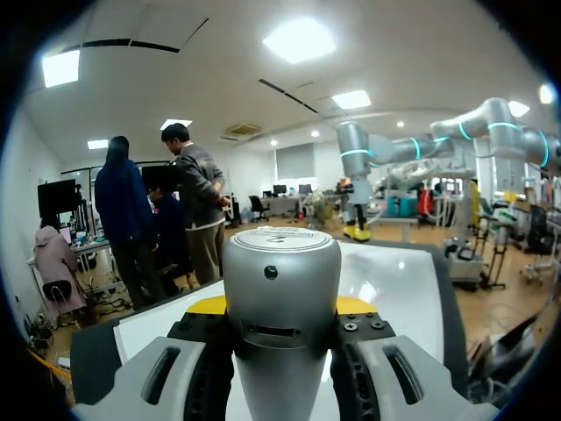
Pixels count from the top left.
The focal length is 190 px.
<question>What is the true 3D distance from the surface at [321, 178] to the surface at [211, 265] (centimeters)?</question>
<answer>458.6 cm</answer>
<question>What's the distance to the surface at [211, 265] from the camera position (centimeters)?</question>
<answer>136.3 cm</answer>
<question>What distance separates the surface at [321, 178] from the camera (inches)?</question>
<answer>210.9 in</answer>
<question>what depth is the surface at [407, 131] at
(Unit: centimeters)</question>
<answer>379.6 cm</answer>
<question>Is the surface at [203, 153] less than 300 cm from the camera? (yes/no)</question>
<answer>Yes</answer>
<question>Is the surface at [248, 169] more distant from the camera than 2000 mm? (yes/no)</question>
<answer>Yes</answer>
